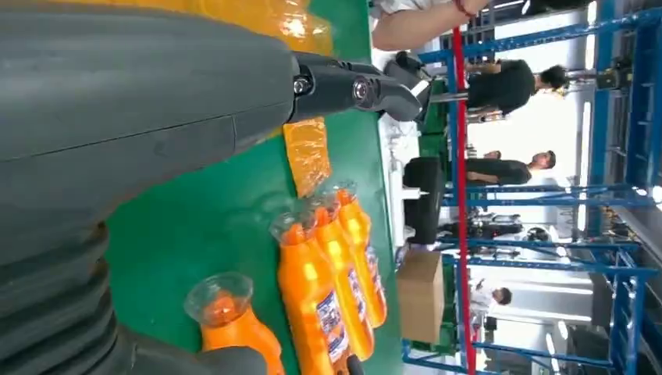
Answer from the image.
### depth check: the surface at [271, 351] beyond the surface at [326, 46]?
No

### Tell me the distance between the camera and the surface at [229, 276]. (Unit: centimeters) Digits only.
36.1

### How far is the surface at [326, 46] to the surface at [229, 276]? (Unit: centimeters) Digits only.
44.5

